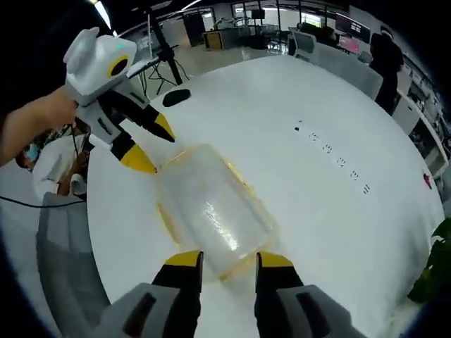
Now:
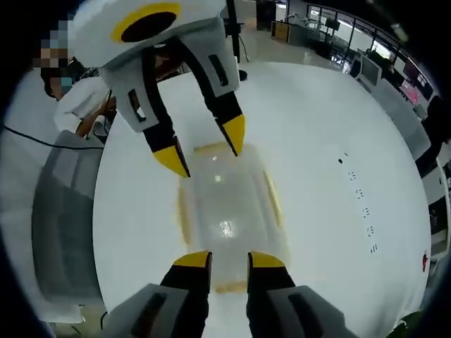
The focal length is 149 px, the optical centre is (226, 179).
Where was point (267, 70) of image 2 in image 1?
[208, 79]
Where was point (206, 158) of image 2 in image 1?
[174, 168]
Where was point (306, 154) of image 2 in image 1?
[259, 133]
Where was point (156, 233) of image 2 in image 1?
[152, 247]
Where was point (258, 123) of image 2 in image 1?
[210, 125]
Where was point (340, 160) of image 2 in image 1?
[297, 128]
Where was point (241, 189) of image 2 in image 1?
[211, 181]
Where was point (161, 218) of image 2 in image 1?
[152, 233]
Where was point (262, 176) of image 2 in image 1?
[226, 165]
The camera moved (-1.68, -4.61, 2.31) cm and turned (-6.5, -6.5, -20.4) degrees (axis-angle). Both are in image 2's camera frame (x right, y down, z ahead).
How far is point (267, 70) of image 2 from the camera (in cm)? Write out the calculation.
In image 1: (208, 79)
Lens distortion: too large to triangulate
Depth ≈ 41.6 cm
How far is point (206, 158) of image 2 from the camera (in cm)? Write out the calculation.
In image 1: (174, 168)
Lens distortion: small
Corrected for the turn = (174, 168) rotated by (6.5, 6.5, 20.4) degrees = (201, 137)
Disparity in y = 137 - 158 = -21 px
Pixels from centre = 137 - 179 = -42 px
Depth = (focal length × move down - pixels from centre × move ahead) / disparity = (149 × (-4.61) - (-42) × 2.31) / (-21) = (-686.89 - (-97.02)) / (-21) = -589.87 / (-21) = 28.1 cm
